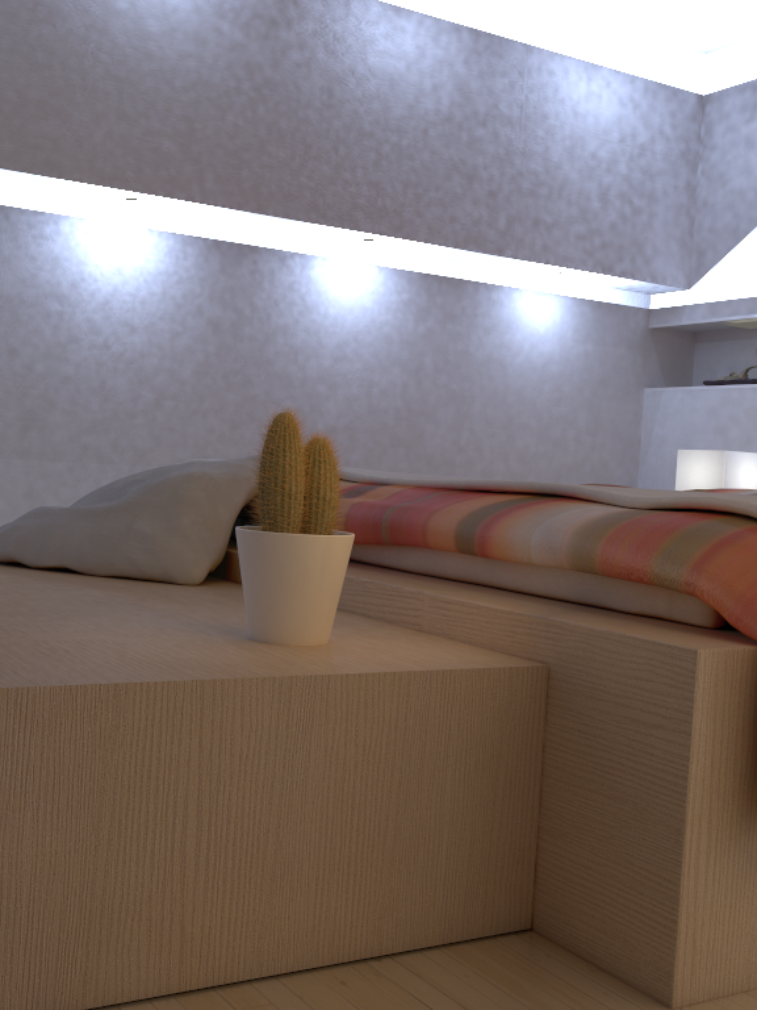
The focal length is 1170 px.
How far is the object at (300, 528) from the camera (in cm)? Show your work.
Endpoints: (323, 435), (270, 643)
Physical size ≈ 25.8 cm
Size in the image = √((323 - 270)² + (643 - 435)²) = 215 px
Depth = focal length · physical size / size in the image = 1170 · 25.8 / 215 = 140.4 cm
